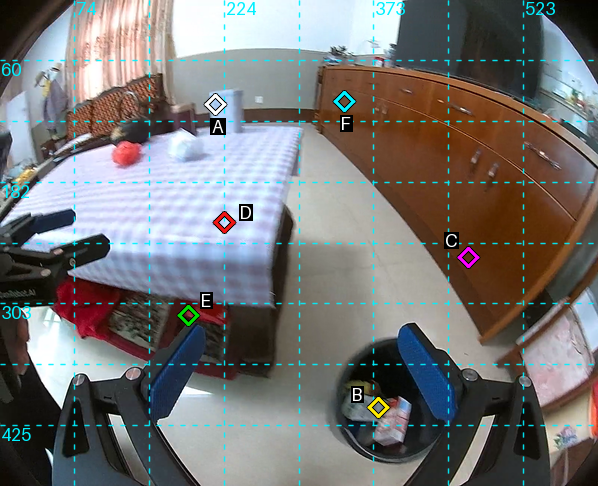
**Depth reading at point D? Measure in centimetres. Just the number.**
24.7

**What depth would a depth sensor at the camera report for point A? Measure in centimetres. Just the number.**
47.4

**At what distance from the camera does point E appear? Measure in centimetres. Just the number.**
52.5

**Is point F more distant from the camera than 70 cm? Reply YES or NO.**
YES

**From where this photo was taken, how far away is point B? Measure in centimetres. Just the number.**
37.3

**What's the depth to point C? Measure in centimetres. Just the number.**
69.6

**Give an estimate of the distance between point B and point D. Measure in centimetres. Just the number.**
43.7

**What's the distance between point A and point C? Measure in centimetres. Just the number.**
97.1

